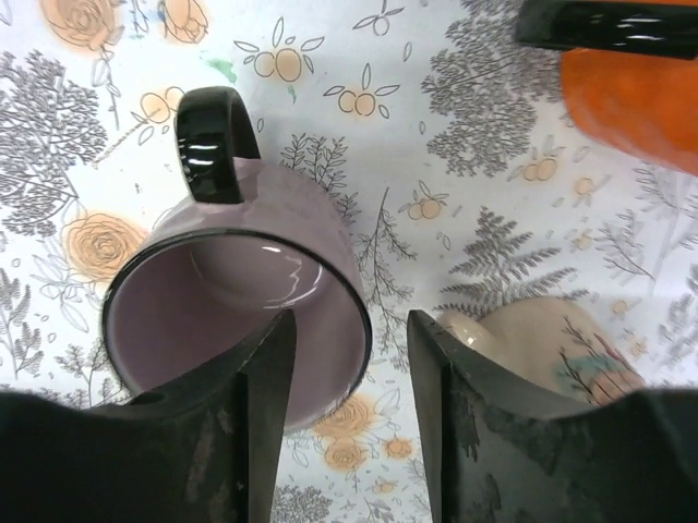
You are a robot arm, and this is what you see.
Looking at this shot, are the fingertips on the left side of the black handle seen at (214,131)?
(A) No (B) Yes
(A) No
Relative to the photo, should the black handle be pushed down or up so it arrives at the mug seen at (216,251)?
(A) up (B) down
(B) down
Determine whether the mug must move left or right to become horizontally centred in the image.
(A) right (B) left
(A) right
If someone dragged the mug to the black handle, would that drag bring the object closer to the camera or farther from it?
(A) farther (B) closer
(B) closer
